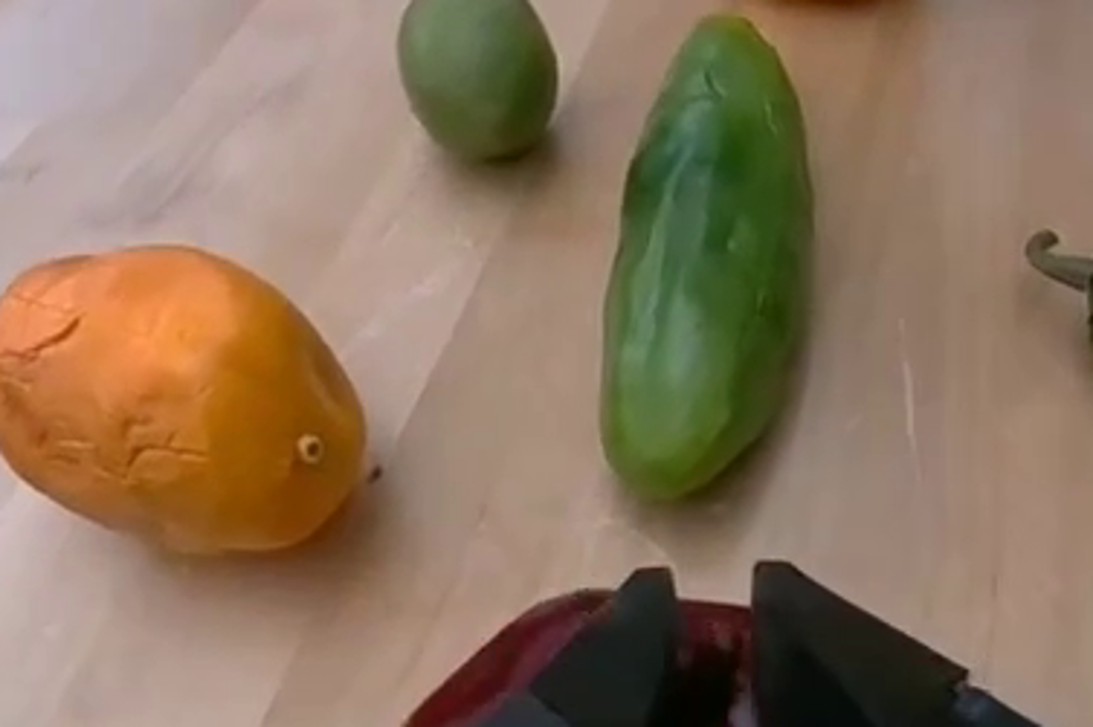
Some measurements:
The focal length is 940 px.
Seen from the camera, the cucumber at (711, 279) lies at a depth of 20.0 cm.
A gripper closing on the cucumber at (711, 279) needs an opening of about 4.4 cm.
